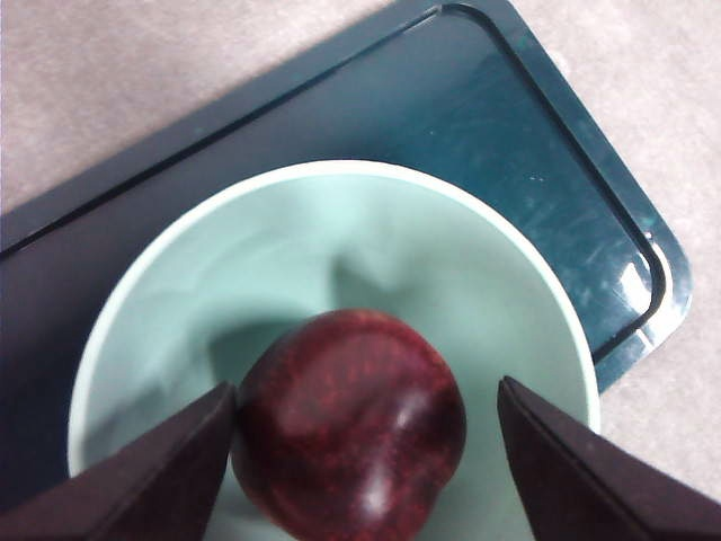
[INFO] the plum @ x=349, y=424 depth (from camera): 10.4 cm
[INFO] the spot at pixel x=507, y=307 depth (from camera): 14.6 cm
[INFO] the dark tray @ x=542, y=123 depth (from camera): 20.5 cm
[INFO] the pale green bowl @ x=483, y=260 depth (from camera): 14.4 cm
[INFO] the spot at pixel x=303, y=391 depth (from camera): 10.8 cm
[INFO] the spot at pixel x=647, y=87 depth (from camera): 22.2 cm
